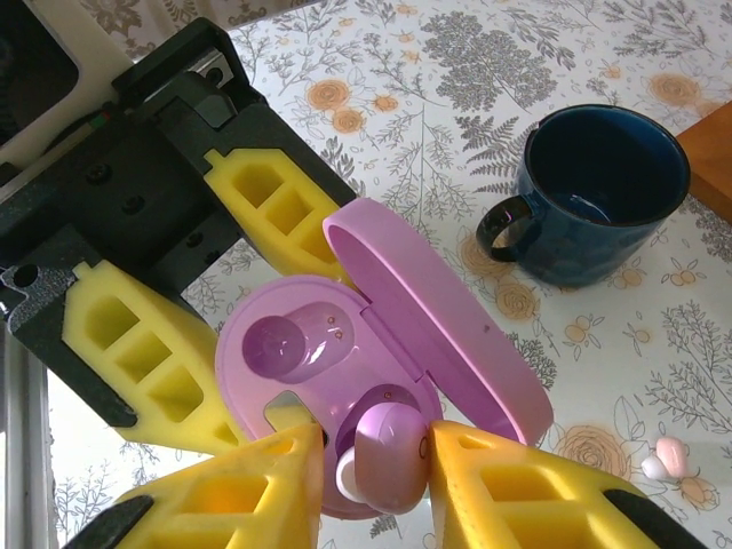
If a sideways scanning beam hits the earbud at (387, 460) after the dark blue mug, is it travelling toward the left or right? left
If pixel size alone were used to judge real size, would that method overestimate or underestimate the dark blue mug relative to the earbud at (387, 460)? underestimate
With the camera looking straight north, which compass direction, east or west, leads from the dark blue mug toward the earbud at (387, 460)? west
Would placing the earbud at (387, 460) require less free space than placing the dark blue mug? yes
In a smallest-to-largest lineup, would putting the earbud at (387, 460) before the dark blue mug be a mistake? no
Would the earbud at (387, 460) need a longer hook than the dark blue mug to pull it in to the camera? no
